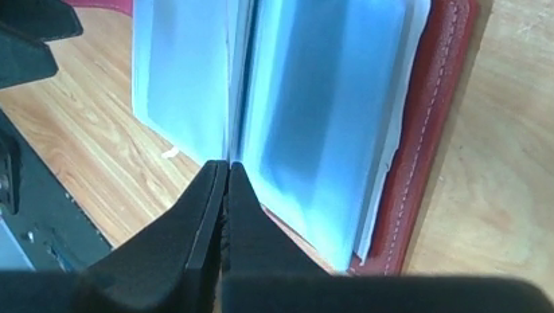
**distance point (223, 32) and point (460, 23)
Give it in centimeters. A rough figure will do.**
9 centimeters

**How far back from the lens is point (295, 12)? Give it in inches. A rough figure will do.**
7 inches

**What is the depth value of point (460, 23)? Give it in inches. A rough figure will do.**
6 inches

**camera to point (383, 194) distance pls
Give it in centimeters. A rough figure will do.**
18 centimeters

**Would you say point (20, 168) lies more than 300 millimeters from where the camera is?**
Yep

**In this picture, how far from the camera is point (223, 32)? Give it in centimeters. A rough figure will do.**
20 centimeters

